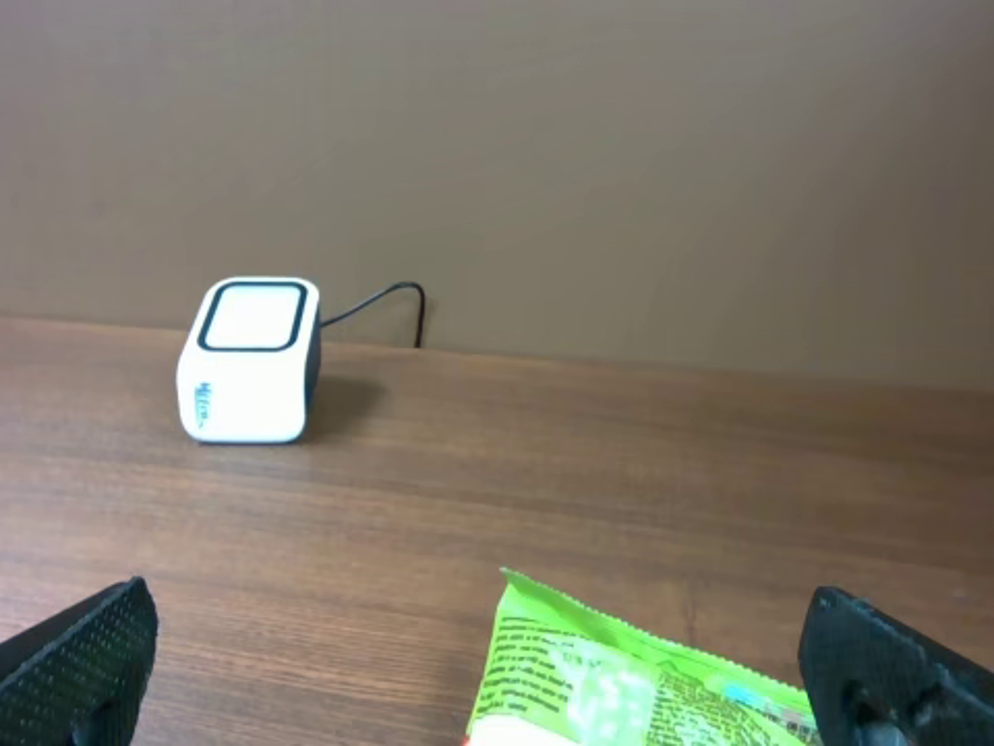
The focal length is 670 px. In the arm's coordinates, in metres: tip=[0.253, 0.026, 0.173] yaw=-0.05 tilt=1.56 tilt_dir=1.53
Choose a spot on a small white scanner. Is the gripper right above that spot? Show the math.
Small white scanner: at (247, 369)
Going straight down, the gripper lands: below the image
Gap right in the image: about -0.160 m
Gap up in the image: about 0.347 m
Image right, in the arm's axes = (cos(yaw), sin(yaw)) = (cos(-0.05), sin(-0.05)) = (0.999, -0.050)
Image up, in the arm's axes = (-sin(yaw), cos(yaw)) = (0.050, 0.999)
Move = gap right * image right + gap up * image up = -0.160 * (0.999, -0.050) + 0.347 * (0.050, 0.999) = (-0.142, 0.355) m
Target = tip + move = (0.253, 0.026) + (-0.142, 0.355) = (0.111, 0.381) m
Length of the move = sqrt((-0.142)^2 + 0.355^2) = 0.382 m
Lined up (within 0.02 m)? 0.382 >= 0.02, so no
